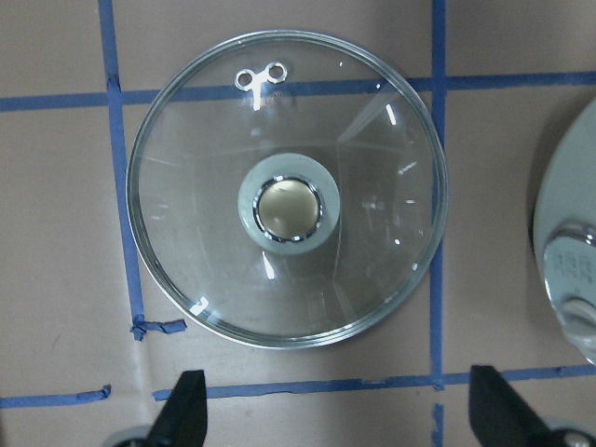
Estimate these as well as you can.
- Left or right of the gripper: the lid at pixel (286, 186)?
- left
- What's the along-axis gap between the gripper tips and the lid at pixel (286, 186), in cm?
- 11.5 cm
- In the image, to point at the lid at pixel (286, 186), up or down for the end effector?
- up
